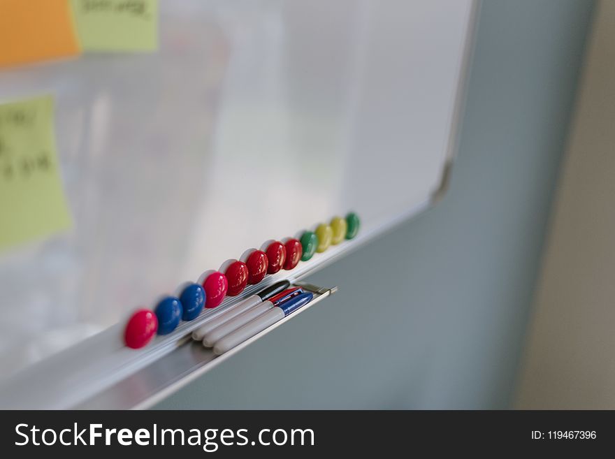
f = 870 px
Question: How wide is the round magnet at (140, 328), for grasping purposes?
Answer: 27mm

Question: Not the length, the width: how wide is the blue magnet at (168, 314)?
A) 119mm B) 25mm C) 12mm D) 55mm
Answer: B

